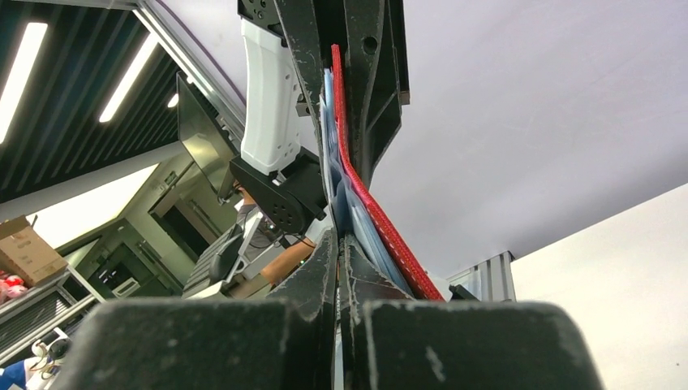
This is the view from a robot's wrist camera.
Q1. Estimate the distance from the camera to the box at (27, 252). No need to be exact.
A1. around 2.7 meters

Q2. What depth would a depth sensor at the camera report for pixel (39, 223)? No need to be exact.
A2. around 3.5 meters

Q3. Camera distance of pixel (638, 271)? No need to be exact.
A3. around 0.5 meters

